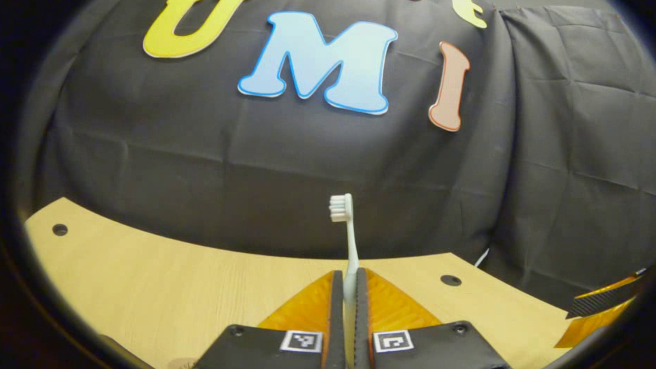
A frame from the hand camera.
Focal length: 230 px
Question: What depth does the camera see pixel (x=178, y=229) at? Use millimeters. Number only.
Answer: 502

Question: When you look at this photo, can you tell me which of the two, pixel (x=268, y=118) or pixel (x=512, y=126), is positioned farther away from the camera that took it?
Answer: pixel (x=512, y=126)

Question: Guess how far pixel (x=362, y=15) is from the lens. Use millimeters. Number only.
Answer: 502

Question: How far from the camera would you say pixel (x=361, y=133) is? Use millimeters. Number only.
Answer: 563

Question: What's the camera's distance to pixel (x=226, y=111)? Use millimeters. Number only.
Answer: 495

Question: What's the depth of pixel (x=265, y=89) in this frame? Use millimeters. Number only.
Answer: 510

